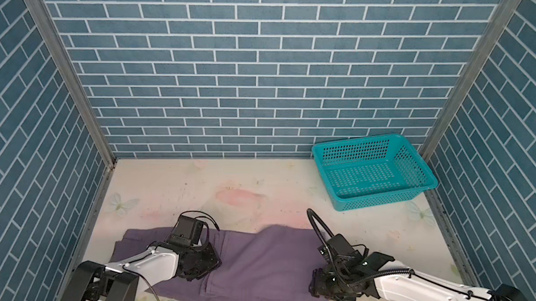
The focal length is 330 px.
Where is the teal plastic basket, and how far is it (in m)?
(360, 172), 1.199 m
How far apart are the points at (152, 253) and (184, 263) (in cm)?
9.3
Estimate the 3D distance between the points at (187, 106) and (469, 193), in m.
0.936
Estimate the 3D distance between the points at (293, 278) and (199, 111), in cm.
62.2
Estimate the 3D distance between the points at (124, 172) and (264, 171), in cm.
51.6
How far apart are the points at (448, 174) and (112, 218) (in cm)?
114.2
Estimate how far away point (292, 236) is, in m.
1.002
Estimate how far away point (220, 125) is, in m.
1.154
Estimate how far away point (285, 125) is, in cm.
115.3
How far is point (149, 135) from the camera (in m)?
1.192
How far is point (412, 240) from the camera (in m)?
1.030
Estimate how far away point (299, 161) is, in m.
1.247
